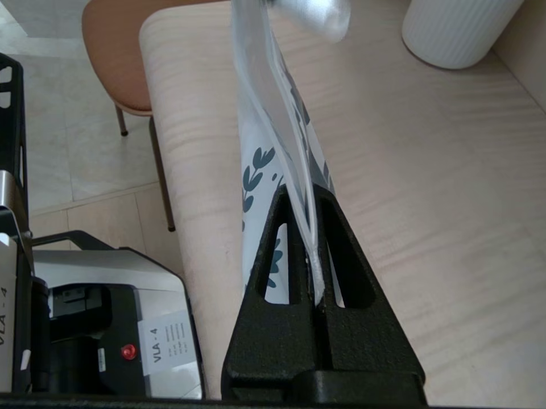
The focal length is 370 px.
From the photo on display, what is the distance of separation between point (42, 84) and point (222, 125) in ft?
4.71

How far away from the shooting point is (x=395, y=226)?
0.28 m

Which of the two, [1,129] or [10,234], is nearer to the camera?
[10,234]

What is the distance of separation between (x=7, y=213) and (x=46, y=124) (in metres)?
1.05

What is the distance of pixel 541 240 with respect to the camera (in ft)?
0.94

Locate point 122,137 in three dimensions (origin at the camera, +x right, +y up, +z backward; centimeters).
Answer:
(-52.7, 23.5, -129.1)

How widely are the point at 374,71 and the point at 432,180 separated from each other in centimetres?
12.9

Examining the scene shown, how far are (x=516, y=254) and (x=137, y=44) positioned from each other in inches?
32.04

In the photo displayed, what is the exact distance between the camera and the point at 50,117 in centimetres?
133.0

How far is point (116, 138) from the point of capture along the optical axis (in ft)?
4.22

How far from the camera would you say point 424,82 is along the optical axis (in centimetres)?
36.2

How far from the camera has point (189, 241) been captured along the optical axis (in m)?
0.28

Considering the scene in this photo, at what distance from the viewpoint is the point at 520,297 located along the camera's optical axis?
26.2 centimetres

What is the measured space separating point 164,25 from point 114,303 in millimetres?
574

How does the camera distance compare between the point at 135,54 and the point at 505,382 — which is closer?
the point at 505,382

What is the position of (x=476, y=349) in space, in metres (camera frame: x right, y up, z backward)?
(0.136, -0.096, -0.242)

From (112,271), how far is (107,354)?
0.535 feet

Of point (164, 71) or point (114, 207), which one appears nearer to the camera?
point (164, 71)

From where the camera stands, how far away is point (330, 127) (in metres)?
0.32

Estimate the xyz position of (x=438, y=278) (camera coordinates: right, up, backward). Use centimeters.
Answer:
(11.9, -5.3, -26.4)

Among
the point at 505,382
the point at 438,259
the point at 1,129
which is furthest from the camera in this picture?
the point at 1,129

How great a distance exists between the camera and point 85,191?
1181 mm

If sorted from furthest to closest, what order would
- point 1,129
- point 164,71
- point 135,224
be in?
1. point 135,224
2. point 1,129
3. point 164,71
